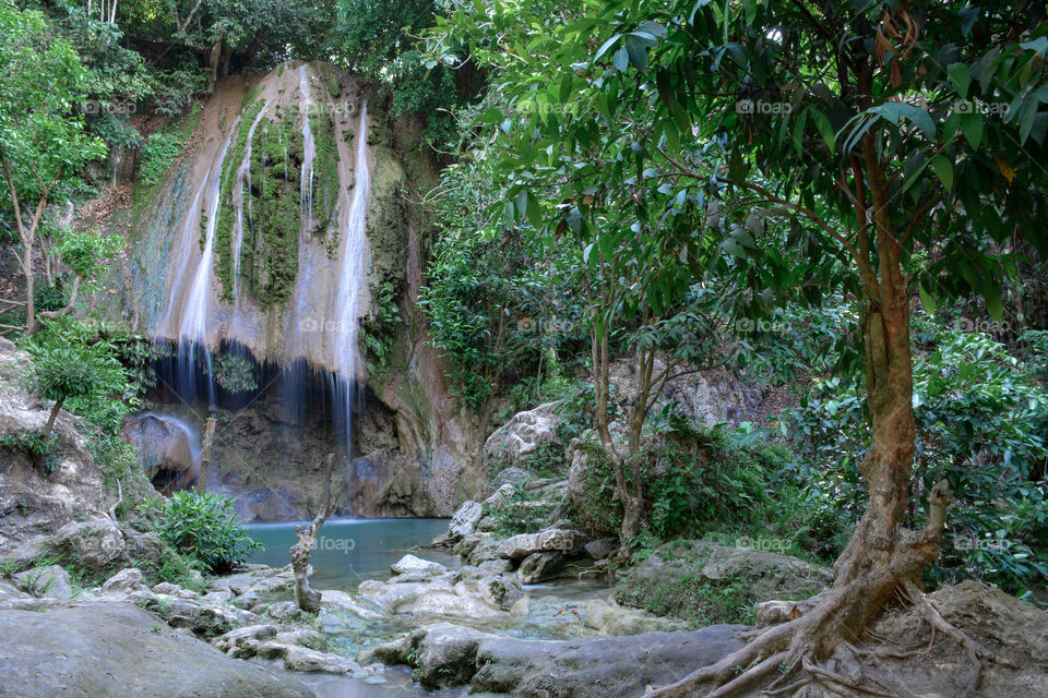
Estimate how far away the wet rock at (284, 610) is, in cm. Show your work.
Endpoints: (266, 612), (303, 612)
True size ≈ 32.0 cm
Size in pixels = 303 − 266 = 37 px
Focal length ≈ 660 px
Depth = focal length × true size / size in pixels = 660 × 32.0 / 37 = 570.8 cm
